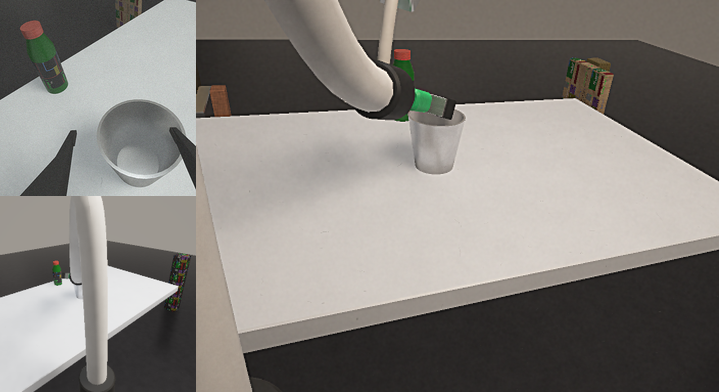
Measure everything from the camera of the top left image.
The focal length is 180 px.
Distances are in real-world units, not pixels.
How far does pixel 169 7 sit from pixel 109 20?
167.9 cm

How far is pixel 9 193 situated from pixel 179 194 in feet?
0.711

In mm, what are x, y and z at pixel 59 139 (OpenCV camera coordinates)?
(-61, 65, 281)

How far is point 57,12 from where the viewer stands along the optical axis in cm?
237.1

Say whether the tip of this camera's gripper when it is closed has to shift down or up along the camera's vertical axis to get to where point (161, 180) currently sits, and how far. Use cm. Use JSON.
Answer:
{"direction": "down", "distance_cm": 7.4}

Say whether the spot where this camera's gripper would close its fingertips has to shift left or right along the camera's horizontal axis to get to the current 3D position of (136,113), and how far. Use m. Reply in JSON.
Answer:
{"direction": "right", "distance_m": 0.025}

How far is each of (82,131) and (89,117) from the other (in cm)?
2.7

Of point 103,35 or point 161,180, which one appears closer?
point 161,180

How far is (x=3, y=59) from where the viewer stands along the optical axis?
1.840 m

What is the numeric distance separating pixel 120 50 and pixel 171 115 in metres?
0.255

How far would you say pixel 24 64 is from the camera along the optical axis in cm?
173.7

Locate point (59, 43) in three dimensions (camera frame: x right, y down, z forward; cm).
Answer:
(-40.2, -57.1, 188.3)

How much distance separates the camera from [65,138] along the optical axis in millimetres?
281

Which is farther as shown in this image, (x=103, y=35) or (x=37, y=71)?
(x=103, y=35)

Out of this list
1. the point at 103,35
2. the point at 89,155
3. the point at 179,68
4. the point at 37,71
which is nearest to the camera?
the point at 89,155

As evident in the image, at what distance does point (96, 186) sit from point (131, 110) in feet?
0.358

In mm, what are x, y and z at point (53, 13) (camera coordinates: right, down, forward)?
(-584, -1111, 2367)

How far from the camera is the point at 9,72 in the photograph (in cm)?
169.2

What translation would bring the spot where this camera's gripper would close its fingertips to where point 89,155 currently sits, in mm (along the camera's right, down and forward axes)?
(-34, 54, 100)

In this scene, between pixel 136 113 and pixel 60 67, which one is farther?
pixel 60 67

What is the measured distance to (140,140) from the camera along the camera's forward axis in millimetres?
248

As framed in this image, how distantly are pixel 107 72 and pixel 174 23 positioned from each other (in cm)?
22.8

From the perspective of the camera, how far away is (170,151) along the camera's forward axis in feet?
0.642

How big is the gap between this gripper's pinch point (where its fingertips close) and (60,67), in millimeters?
201

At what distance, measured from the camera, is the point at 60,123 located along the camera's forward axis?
0.301 meters

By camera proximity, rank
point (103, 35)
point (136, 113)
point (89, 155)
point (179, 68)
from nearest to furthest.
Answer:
point (136, 113), point (89, 155), point (179, 68), point (103, 35)

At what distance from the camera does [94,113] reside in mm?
303
